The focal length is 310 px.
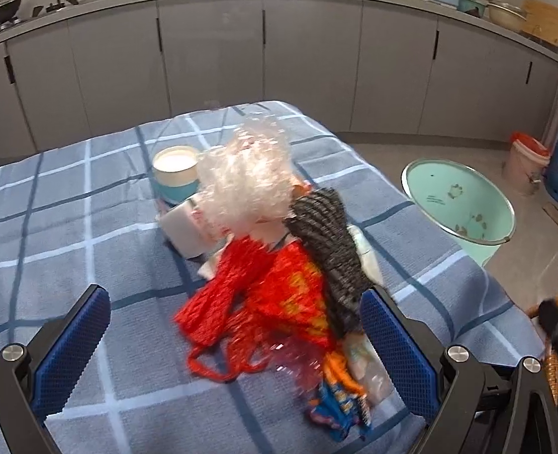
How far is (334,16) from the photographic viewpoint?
3.439 feet

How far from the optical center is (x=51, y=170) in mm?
427

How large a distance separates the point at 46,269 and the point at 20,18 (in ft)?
6.709

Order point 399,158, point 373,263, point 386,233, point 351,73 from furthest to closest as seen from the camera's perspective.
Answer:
point 399,158, point 351,73, point 386,233, point 373,263

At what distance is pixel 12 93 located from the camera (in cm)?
99.1

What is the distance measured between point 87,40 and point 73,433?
1.387 metres

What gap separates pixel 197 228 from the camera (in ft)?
0.938

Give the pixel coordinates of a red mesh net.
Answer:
[234, 299]

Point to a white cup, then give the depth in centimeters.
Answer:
[183, 229], 29.6 centimeters

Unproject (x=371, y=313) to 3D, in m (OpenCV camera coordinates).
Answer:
(0.034, 0.031, 0.107)

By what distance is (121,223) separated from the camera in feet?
1.154

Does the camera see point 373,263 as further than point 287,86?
No

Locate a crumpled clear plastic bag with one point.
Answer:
[251, 183]

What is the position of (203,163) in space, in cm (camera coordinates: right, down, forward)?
(-6.2, -5.3, 25.1)

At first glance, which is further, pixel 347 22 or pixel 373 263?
pixel 347 22

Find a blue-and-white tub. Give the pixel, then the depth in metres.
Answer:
(176, 173), 0.302 metres

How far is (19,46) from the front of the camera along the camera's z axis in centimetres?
85.5

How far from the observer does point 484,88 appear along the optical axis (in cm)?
131.3

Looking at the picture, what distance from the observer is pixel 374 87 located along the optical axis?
129.1 centimetres

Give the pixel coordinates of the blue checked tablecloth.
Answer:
(7, 234)

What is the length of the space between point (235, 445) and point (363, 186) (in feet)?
1.177

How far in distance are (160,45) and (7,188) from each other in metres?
0.945
